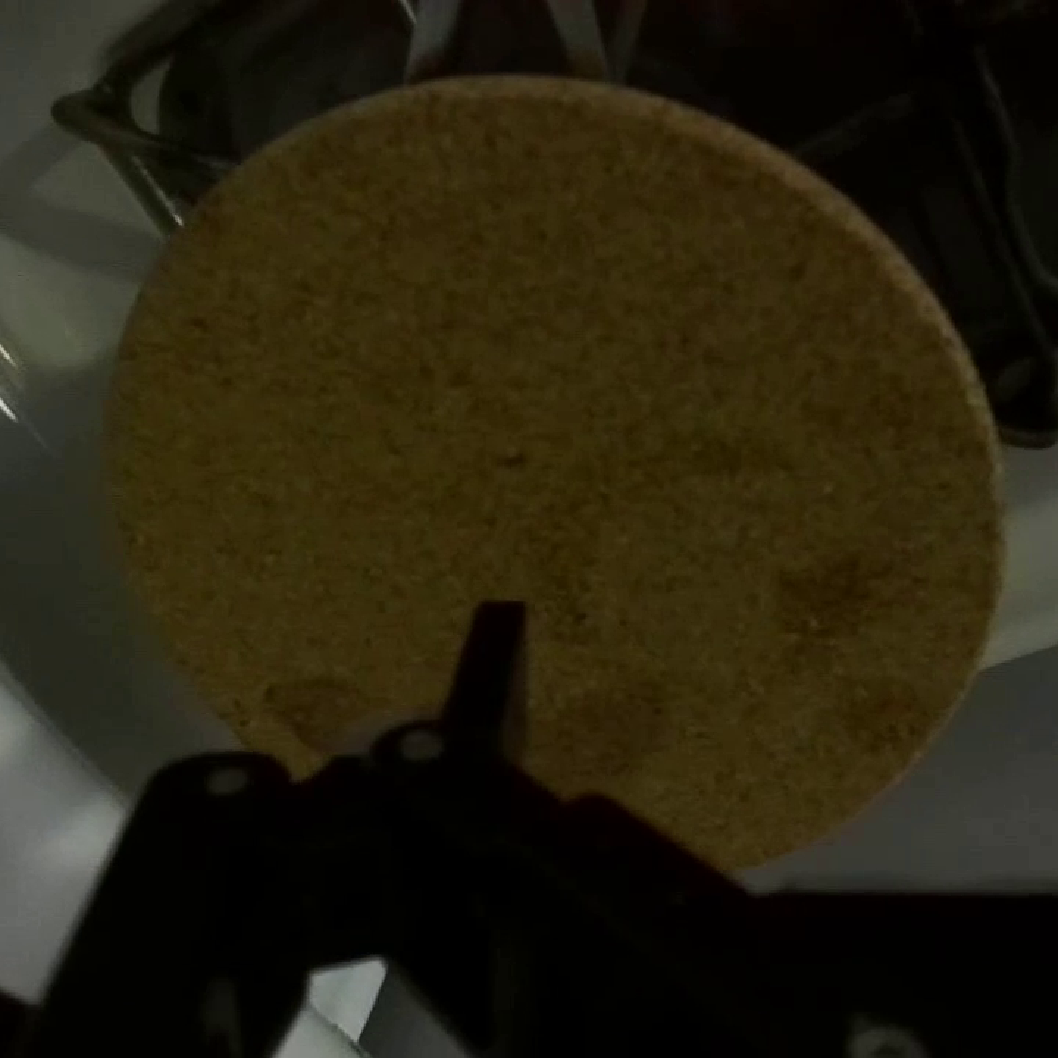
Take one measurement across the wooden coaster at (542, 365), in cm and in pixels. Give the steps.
True size ≈ 17.4 cm
Edges: (123, 353), (1002, 551)
Size in the image = √((1002 − 123)² + (551 − 353)²) = 901 px
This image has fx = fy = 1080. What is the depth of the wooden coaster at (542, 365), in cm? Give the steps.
Distance = focal length × true size / size in the image = 1080 × 17.4 / 901 = 20.9 cm
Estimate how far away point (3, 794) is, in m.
0.266
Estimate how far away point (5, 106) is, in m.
0.320
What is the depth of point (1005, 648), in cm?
35.1
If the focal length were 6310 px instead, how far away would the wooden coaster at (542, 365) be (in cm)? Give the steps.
Distance = focal length × true size / size in the image = 6310 × 17.4 / 901 = 121.9 cm
